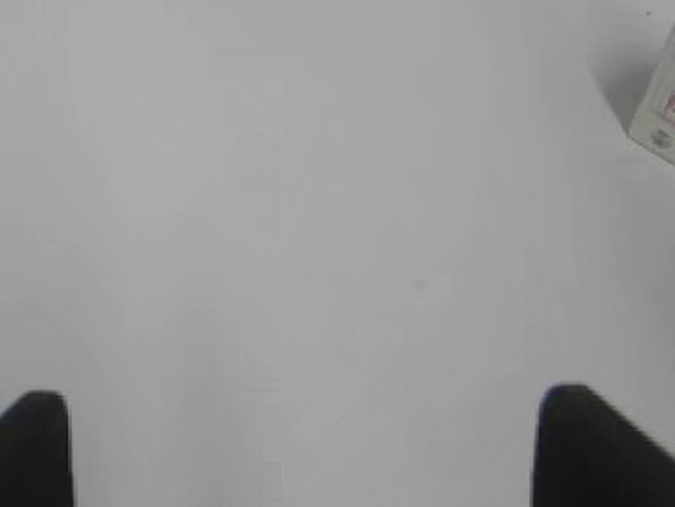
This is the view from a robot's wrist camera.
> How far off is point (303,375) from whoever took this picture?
40 cm
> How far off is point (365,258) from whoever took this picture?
44 cm
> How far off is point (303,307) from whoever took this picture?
42 cm
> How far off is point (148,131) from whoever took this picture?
48 cm
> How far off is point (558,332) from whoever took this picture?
42 cm
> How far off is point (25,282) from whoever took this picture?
42 cm
